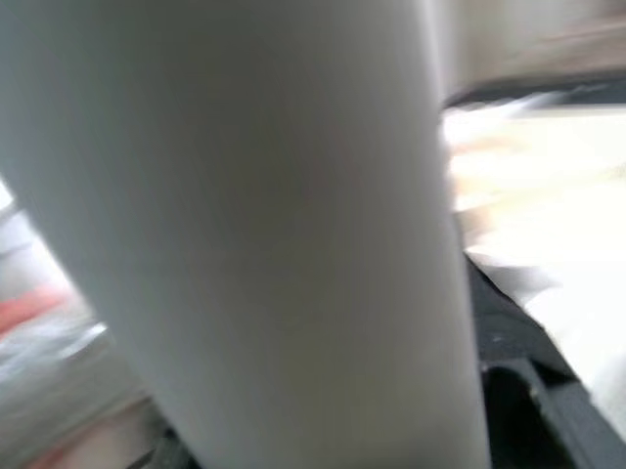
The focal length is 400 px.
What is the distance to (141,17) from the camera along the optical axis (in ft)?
0.127

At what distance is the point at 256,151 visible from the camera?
0.139ft

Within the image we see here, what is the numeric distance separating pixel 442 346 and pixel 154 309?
0.041 meters

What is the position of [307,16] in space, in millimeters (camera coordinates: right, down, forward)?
(-1, -21, 40)

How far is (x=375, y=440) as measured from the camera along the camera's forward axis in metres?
0.061

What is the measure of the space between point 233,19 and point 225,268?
27mm

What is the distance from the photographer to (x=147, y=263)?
4.9cm

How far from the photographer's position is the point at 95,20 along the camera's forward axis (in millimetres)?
38

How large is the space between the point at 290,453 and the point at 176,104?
5.3cm

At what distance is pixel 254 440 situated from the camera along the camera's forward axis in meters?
0.061

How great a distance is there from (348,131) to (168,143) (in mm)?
20

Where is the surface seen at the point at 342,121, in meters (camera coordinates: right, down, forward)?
(0.003, -0.012, 0.045)

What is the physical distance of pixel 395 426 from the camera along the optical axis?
6.1cm

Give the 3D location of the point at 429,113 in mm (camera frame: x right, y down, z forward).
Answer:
(15, -14, 51)

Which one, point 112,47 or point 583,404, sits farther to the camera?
point 583,404

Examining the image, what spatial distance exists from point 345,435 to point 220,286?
3.1 centimetres

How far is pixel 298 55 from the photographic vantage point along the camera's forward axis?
0.133 ft

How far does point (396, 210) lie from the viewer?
50 mm
